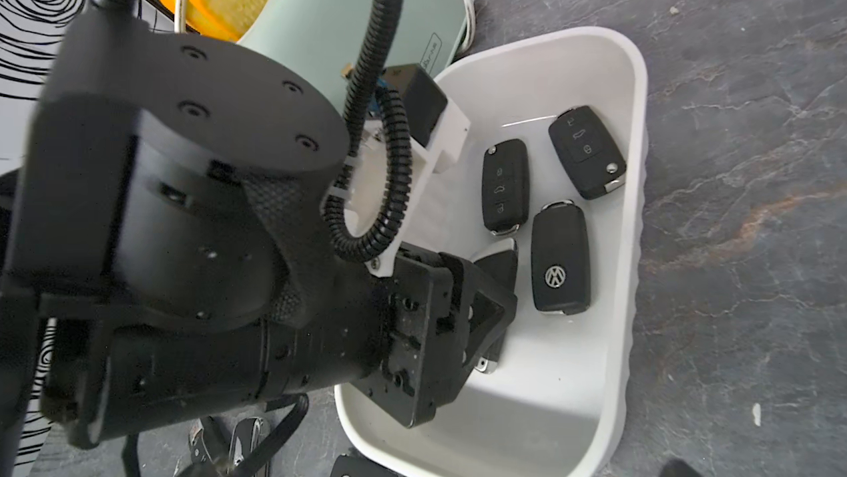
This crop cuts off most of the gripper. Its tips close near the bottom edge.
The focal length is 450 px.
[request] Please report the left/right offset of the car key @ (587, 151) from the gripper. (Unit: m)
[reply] Right by 0.094 m.
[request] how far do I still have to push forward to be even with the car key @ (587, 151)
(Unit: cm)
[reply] Approximately 21.2 cm.
